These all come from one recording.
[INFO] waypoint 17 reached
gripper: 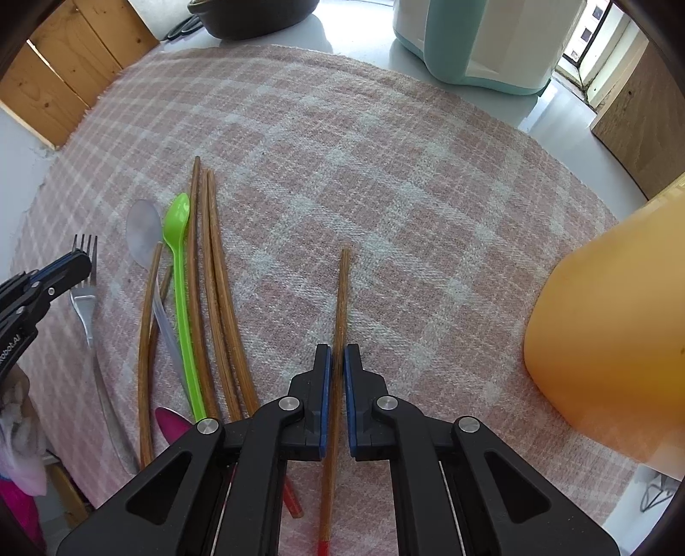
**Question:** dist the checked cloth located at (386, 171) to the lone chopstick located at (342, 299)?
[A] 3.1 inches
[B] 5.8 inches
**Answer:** [A]

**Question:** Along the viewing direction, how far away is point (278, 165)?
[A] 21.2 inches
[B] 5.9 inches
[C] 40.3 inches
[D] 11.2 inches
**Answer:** [B]

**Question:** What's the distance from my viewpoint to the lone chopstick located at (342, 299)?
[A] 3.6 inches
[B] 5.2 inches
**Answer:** [B]

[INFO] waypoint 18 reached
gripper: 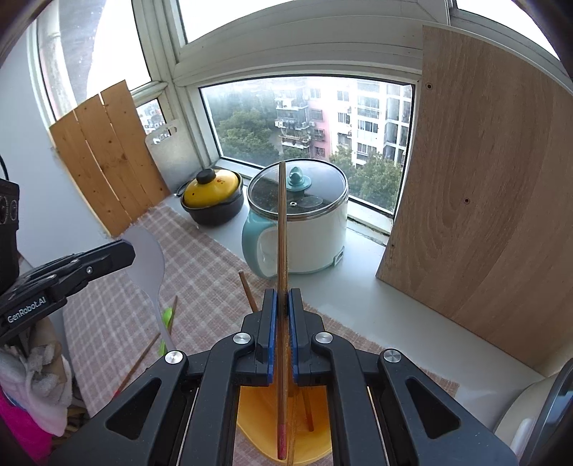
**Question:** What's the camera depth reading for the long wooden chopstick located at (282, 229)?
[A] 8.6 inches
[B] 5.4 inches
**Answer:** [B]

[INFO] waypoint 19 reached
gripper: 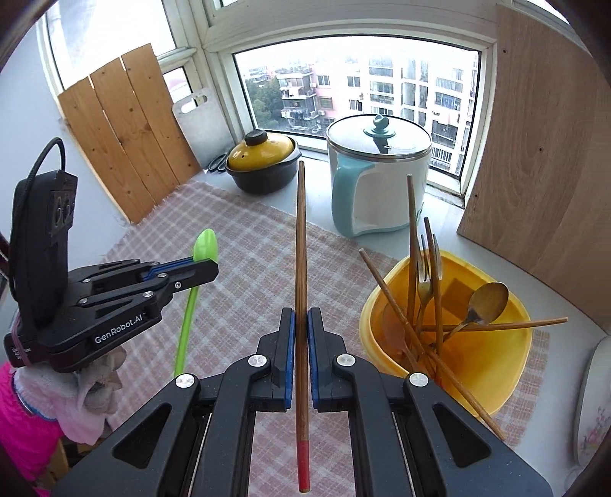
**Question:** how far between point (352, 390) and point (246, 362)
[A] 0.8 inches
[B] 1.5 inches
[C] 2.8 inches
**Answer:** [B]

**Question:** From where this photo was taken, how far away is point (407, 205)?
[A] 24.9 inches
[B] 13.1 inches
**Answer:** [B]

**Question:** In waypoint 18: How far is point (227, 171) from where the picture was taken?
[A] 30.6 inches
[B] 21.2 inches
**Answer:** [B]

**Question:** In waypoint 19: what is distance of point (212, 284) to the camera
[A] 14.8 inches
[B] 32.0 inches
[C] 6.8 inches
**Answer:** [A]

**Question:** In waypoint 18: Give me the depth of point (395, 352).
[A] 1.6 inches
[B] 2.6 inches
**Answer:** [B]

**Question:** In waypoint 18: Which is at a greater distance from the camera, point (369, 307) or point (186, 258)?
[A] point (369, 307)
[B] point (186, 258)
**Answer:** [B]

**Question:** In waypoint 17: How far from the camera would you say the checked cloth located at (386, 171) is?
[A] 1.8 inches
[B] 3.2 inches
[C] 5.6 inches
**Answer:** [C]

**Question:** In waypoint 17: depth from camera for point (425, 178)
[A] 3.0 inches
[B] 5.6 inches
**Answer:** [B]

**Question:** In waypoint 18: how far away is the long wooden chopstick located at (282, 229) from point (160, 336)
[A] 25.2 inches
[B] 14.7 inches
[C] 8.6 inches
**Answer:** [B]

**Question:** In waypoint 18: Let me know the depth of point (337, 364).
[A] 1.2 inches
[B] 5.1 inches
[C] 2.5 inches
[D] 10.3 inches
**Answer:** [C]

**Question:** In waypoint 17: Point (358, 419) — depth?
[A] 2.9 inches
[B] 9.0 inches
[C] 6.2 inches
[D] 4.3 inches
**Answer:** [A]

